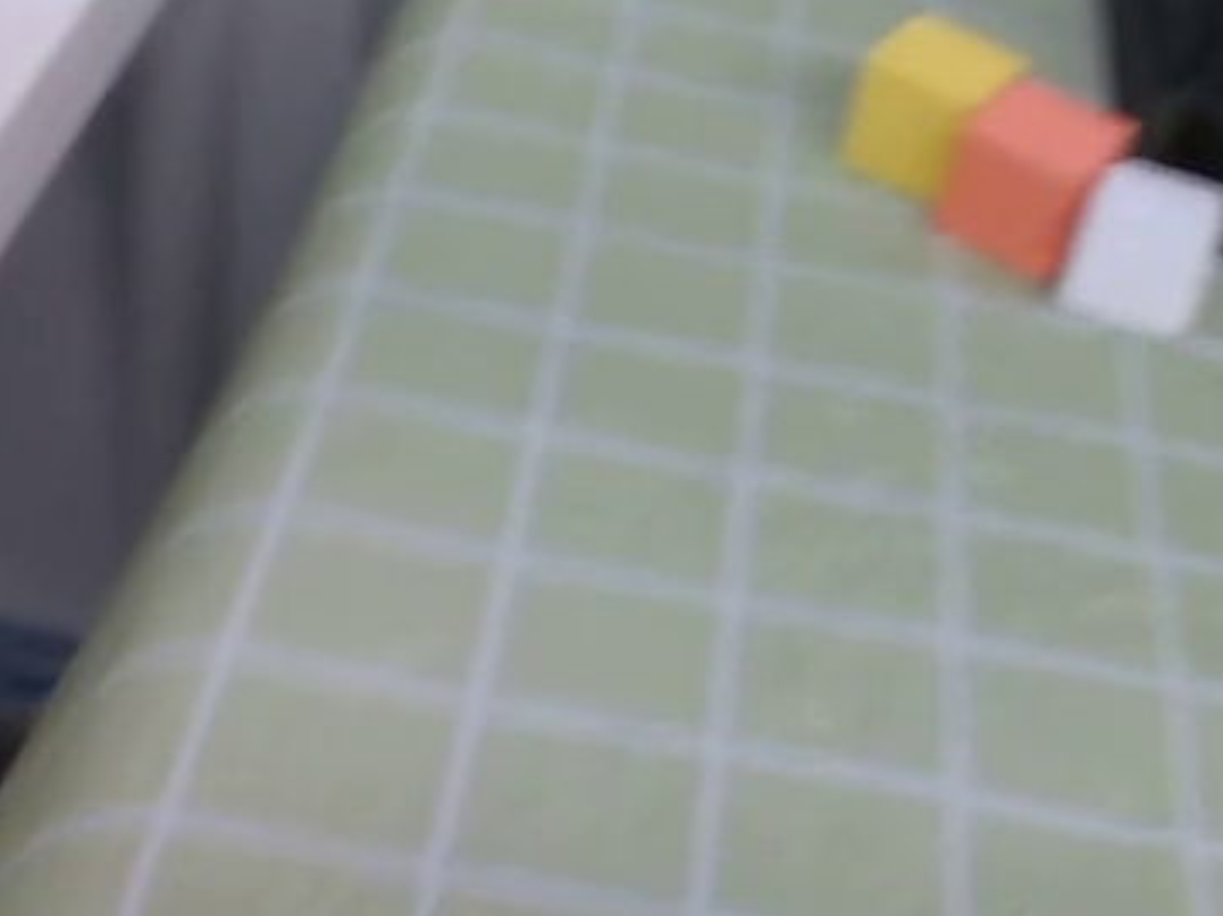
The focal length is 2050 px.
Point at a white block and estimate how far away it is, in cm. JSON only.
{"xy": [1149, 243], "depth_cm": 53.5}
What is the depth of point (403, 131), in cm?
56.2
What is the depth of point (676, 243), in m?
0.540
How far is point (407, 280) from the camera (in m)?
0.506
